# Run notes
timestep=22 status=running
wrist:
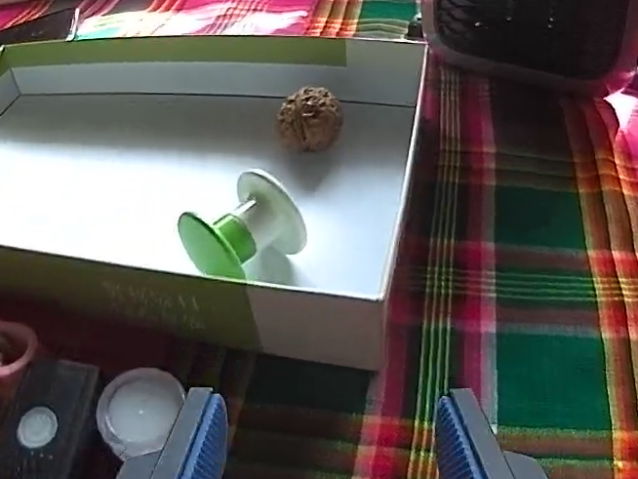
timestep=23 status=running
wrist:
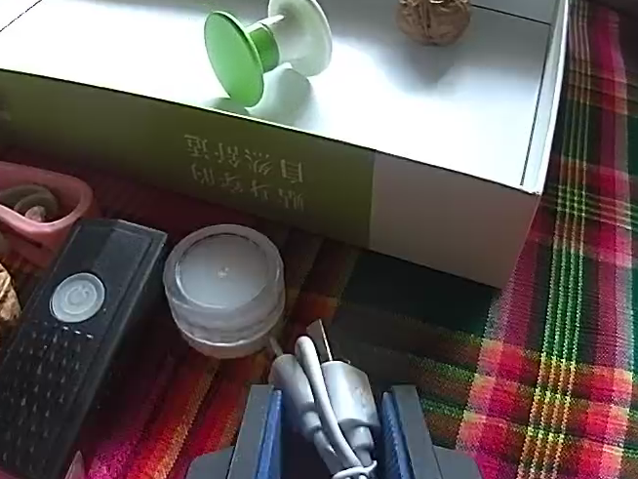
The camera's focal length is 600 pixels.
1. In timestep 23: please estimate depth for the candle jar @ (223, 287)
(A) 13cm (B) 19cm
(A) 13cm
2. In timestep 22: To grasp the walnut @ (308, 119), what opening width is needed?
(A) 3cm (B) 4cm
(A) 3cm
